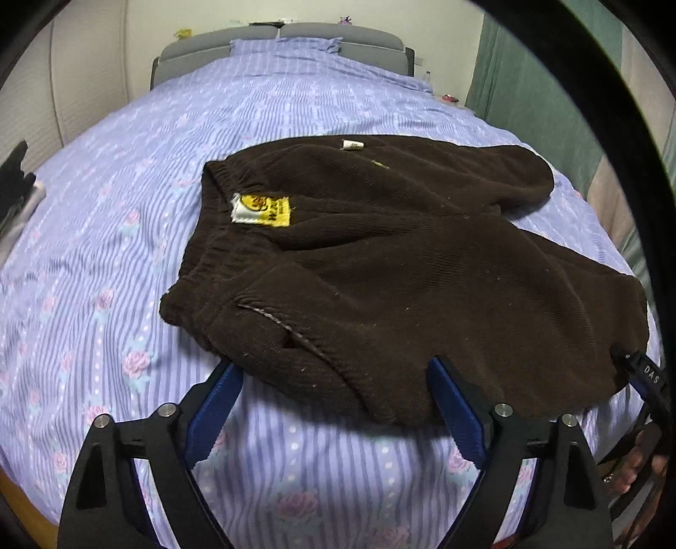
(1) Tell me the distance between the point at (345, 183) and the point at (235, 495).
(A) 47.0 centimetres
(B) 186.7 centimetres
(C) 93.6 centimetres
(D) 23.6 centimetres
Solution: (D)
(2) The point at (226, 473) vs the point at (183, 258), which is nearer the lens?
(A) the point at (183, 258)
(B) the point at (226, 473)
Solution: (B)
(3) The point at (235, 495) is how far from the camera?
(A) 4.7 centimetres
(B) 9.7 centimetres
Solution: (B)
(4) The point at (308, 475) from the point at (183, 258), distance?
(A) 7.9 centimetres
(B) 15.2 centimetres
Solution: (B)
